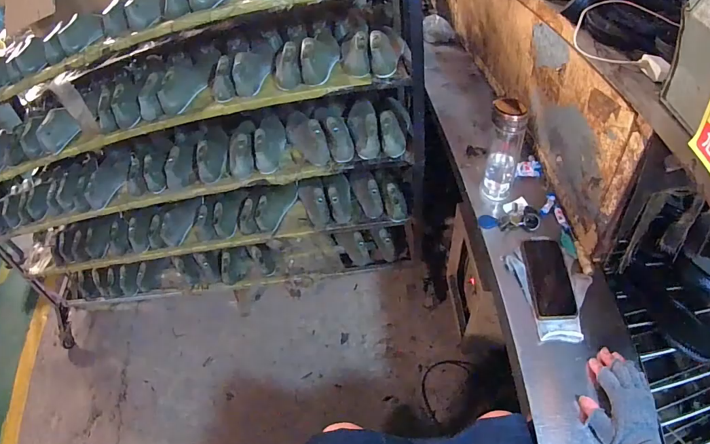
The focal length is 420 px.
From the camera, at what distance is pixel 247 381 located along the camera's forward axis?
127.2 centimetres

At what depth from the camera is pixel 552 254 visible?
88.5 cm

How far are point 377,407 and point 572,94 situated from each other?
1.009 meters

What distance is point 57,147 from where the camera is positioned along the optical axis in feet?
2.784

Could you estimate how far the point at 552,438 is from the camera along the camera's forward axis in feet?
1.627

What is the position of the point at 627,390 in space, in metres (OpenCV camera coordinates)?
(0.400, 0.230, 0.475)

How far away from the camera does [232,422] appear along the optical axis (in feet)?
3.846

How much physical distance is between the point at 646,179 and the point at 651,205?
0.074 meters

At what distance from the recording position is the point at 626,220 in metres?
0.590

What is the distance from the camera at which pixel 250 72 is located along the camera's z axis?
0.897 m

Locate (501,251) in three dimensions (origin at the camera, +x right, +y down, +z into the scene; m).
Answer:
(0.263, 0.049, 0.717)

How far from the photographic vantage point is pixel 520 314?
2.072 feet

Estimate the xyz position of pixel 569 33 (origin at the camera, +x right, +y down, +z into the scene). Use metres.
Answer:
(0.385, -0.346, 0.625)

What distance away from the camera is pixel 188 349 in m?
1.353

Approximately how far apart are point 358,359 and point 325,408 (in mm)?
199

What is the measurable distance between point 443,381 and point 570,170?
0.797 metres
